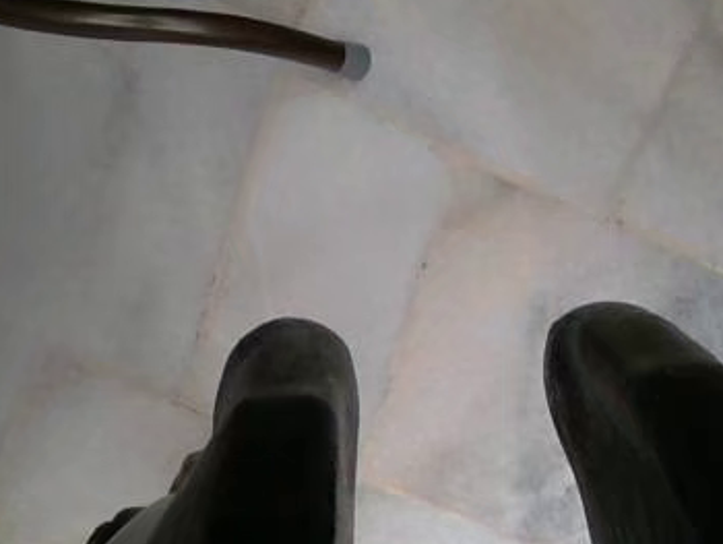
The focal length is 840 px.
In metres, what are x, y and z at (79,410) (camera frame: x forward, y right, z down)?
(0.621, -0.211, 0.104)

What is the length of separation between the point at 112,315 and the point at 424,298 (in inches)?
9.24

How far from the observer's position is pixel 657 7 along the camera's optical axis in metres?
0.65

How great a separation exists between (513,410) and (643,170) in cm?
21.0

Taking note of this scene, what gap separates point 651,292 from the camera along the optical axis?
2.096ft

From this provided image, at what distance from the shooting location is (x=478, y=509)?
0.63 metres

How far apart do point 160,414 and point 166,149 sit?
19.9 cm

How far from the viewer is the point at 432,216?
63.9 cm

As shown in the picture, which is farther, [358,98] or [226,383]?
[358,98]

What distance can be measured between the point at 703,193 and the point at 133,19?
434mm

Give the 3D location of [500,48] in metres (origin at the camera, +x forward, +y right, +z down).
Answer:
(0.648, 0.106, -0.169)

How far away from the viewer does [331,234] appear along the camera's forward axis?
63.6cm

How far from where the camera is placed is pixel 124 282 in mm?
628

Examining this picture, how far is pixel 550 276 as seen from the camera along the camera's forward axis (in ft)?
2.10

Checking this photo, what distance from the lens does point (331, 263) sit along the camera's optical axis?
63.5cm

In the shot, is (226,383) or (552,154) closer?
(226,383)

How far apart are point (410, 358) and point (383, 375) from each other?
2.4 cm

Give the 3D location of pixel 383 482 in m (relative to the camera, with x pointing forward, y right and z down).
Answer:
(0.626, 0.017, 0.160)

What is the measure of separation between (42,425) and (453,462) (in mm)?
310

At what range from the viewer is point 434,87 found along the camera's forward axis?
64.5 cm
